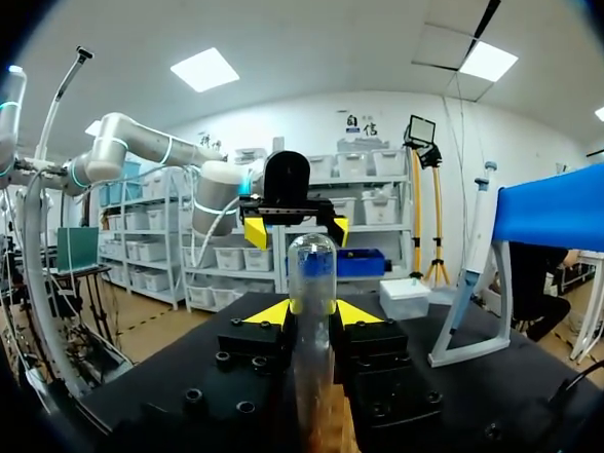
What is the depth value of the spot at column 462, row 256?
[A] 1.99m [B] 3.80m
A
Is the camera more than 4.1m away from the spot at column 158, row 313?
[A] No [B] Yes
A
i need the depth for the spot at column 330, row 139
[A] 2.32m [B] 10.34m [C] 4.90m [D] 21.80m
A
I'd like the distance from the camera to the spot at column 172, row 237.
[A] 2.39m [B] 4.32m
A
